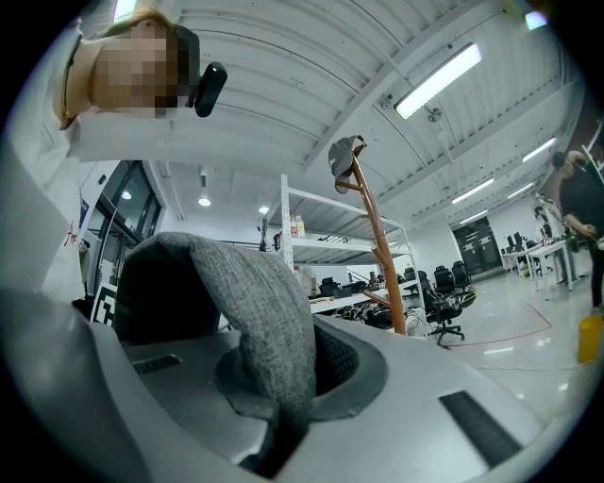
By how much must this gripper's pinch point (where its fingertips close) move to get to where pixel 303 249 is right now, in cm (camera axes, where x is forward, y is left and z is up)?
(94.3, 0.3, 0.0)

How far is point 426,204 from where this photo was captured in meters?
3.218

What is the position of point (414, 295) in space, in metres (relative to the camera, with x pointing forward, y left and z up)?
(4.412, -4.161, -2.018)

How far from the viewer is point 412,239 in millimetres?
4824

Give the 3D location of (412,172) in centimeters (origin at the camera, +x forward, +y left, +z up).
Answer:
(219.9, -209.3, 136.4)

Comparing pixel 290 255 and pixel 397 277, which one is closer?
pixel 290 255

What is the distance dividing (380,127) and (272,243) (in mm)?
2023

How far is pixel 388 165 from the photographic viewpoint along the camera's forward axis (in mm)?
2087

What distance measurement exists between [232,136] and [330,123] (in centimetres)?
121.2

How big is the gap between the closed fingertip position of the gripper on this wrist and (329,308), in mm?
835

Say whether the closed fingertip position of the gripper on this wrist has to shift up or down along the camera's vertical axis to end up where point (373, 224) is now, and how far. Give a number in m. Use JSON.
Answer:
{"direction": "up", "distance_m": 0.108}

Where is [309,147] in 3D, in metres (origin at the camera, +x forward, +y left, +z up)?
(1.739, -0.059, 1.303)

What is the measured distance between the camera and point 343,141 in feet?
1.690

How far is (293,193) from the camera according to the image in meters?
1.044

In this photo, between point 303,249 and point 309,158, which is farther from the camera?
point 309,158

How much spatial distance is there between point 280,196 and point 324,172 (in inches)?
56.99

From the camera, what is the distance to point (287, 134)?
59.98 inches

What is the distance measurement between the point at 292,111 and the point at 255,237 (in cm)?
513.3

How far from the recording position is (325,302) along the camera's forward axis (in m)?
0.856

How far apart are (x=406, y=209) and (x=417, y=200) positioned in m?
0.466

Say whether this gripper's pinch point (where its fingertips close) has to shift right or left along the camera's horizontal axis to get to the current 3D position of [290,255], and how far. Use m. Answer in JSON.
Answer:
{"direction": "left", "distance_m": 0.080}

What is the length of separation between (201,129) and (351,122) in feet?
5.705

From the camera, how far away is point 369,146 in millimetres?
1750

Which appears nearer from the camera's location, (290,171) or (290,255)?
(290,255)

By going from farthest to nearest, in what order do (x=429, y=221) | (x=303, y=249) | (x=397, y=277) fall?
1. (x=429, y=221)
2. (x=397, y=277)
3. (x=303, y=249)

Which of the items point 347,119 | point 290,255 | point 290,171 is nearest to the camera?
point 290,255

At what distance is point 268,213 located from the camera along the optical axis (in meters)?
1.386
